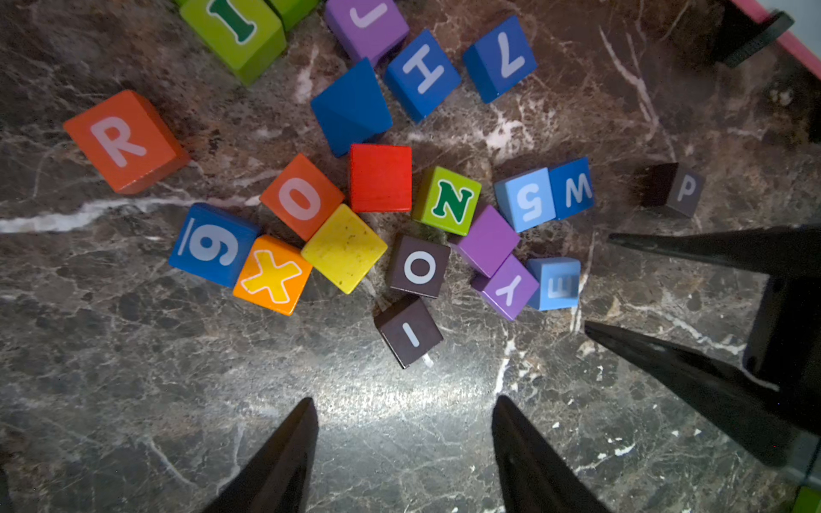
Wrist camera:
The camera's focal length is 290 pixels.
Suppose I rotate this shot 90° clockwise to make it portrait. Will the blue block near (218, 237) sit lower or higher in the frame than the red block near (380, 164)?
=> Higher
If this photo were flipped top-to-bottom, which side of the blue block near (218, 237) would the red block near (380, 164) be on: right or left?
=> Right
